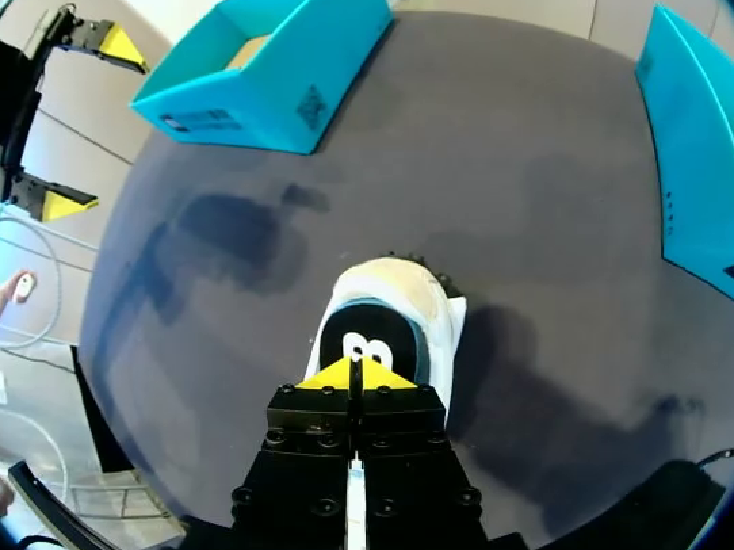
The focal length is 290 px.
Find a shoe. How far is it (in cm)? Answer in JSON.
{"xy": [390, 313], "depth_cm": 13.8}
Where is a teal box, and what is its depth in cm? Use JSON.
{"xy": [325, 14], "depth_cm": 23.6}
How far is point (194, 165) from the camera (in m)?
0.411
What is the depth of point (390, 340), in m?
0.141
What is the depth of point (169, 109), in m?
0.305
